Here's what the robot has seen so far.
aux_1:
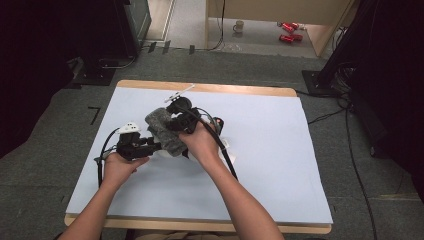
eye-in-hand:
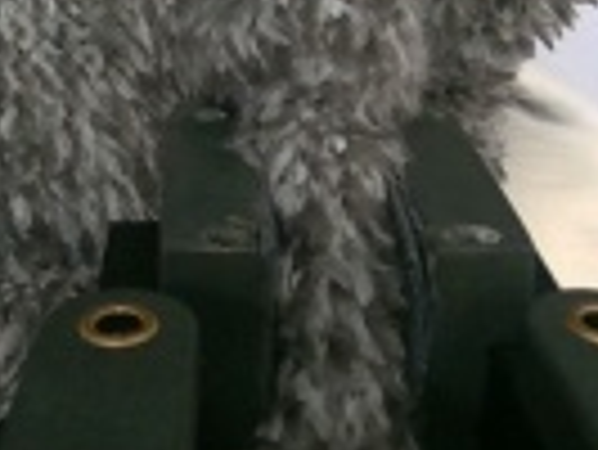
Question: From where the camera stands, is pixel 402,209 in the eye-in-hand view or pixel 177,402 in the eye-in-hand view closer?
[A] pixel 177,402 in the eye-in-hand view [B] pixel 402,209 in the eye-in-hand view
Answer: A

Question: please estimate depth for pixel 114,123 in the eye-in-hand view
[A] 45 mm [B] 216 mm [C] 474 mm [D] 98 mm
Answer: D

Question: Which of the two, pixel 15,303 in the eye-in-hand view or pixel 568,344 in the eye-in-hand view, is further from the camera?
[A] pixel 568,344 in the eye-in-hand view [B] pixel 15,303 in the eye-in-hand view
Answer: B

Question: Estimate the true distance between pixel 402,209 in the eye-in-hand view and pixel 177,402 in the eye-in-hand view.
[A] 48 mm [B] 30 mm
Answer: B

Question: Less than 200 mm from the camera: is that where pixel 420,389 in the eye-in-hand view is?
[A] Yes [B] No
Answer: A

